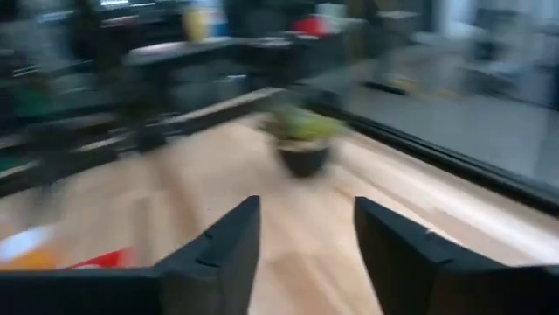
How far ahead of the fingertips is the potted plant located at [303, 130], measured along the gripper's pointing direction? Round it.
about 31 cm
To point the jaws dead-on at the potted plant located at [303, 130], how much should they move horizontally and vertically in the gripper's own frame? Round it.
right 2 cm, down 5 cm
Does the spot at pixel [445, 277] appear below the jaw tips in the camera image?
yes
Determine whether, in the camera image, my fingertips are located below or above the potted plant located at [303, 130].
below
